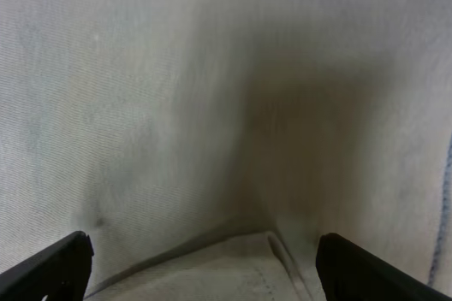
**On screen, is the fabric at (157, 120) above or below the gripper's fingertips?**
Above

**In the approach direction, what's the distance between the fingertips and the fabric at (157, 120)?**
25 mm

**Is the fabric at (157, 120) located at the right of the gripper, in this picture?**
No

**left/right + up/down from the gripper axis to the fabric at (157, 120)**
17 mm left and 37 mm up

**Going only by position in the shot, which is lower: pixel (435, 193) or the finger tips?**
The finger tips

